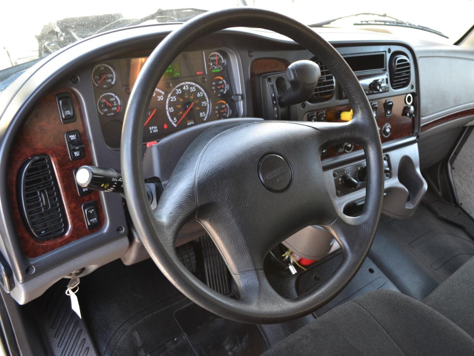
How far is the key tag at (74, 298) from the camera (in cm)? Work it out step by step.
Opposite edges: (74, 272), (76, 314)
Real size ≈ 12.1 cm
Size in the image = √((76 - 74)² + (314 - 272)²) = 42 px
Focal length ≈ 400 px
Distance from the camera = focal length · real size / size in the image = 400 · 12.1 / 42 = 115.2 cm
